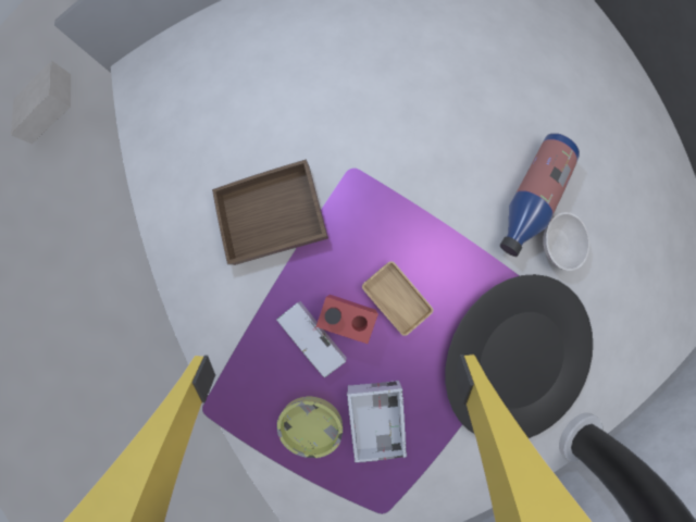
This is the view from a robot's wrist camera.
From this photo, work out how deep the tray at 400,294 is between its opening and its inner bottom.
14 mm
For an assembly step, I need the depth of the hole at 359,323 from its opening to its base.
28 mm
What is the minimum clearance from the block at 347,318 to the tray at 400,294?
5 mm
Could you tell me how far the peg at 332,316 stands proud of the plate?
15 mm
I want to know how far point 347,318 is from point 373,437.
197 mm
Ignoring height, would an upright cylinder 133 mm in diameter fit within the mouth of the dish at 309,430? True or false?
false
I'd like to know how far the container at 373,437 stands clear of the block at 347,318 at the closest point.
69 mm
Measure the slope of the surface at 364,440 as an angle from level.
0 degrees
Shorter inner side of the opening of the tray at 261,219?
98 mm
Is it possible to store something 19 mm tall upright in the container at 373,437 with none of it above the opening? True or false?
true
